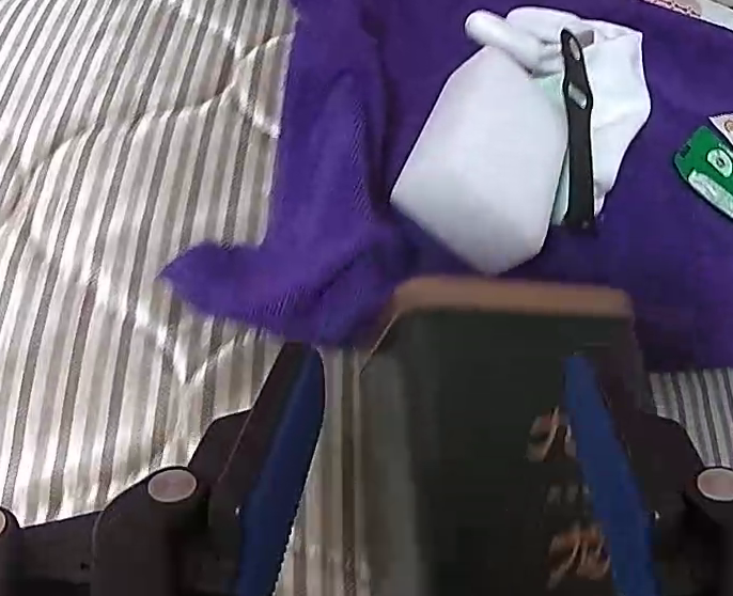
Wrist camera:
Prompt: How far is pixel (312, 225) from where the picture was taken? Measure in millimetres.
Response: 221

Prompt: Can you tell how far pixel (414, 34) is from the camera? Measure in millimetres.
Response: 307

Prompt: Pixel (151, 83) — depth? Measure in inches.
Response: 10.6

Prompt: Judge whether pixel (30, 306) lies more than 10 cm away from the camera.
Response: Yes.

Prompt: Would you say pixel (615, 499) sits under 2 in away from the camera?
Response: No.

